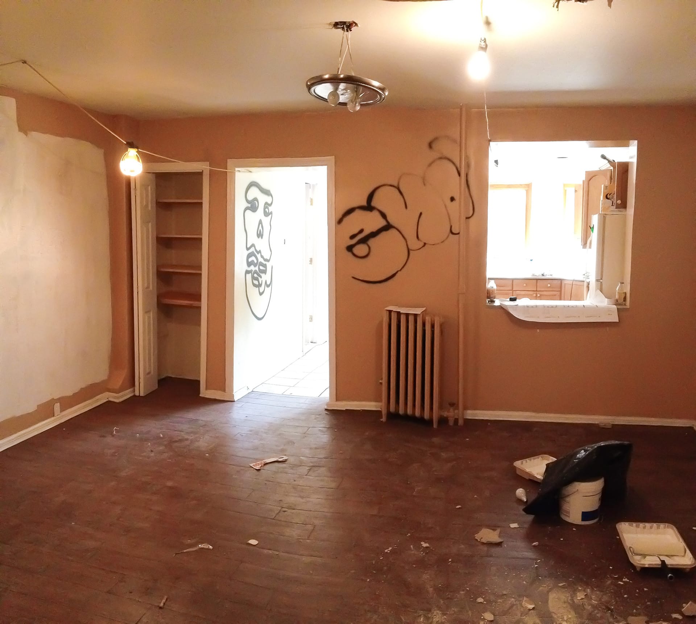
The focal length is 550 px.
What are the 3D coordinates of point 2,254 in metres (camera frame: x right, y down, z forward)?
(-2.20, -0.37, 3.49)

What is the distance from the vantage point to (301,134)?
14.0 feet

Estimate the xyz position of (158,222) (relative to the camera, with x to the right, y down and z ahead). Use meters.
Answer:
(-1.75, -0.82, 5.04)

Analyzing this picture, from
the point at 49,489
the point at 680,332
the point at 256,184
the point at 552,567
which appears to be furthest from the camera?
the point at 256,184

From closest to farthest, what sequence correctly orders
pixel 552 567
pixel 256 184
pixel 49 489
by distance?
pixel 552 567, pixel 49 489, pixel 256 184

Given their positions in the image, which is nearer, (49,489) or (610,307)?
(49,489)

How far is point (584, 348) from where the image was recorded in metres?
4.11

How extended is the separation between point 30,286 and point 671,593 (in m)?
3.99

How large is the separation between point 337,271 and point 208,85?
161cm

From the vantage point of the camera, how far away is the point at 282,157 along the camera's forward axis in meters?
4.32

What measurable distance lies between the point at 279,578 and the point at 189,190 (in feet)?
12.5

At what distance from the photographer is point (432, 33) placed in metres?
2.56

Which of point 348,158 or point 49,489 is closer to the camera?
point 49,489

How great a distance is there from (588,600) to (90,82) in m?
3.87

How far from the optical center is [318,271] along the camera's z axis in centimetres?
689

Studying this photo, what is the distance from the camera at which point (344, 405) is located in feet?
14.5

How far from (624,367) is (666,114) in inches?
72.3

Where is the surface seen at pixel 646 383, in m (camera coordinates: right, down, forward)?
(2.23, 0.53, 4.08)

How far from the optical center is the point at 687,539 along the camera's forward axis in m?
2.53

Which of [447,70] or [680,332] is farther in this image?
[680,332]

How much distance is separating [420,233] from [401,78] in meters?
1.21

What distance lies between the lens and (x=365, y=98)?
98.7 inches

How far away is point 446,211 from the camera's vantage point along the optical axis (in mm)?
4141
